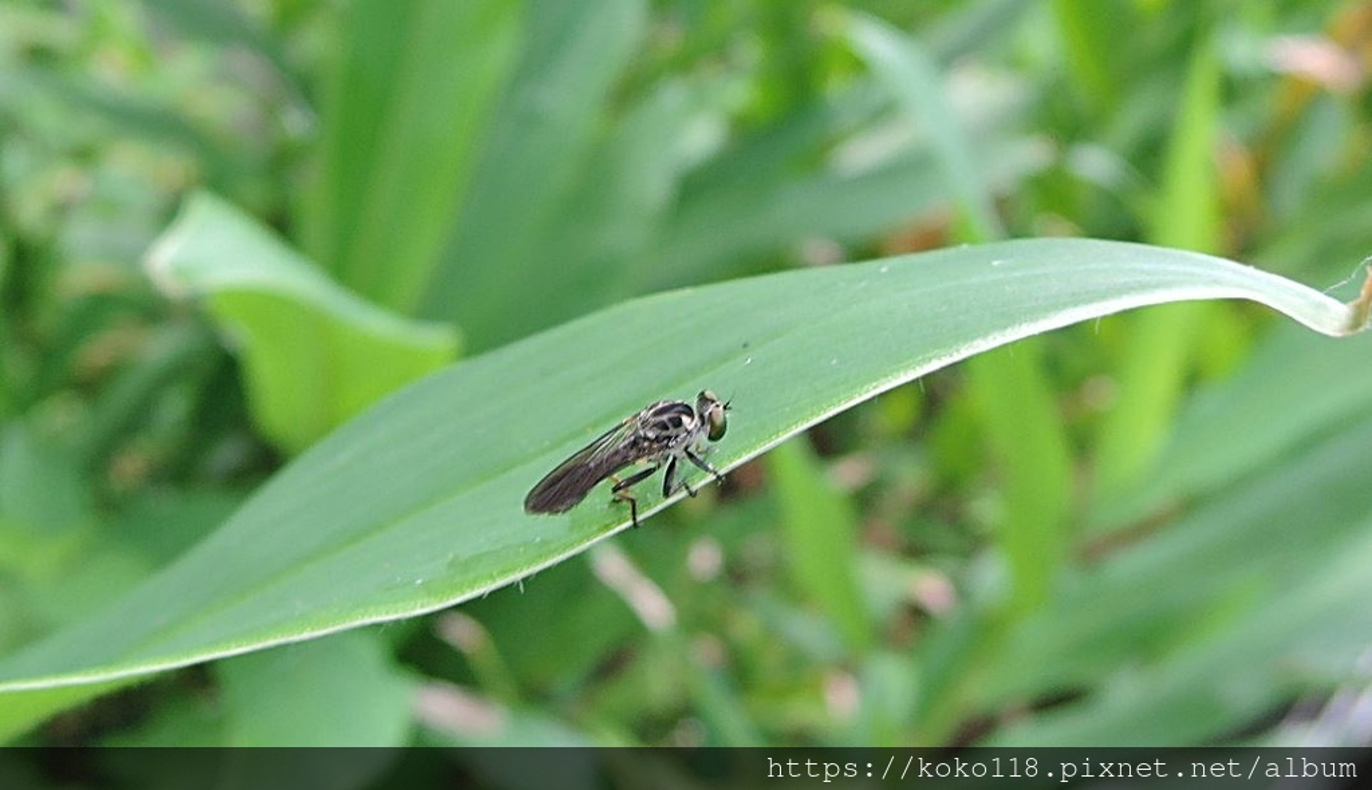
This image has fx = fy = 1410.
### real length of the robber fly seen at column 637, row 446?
I'd guess 1.4 cm.

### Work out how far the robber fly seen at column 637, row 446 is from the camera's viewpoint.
It's about 9.1 cm away.

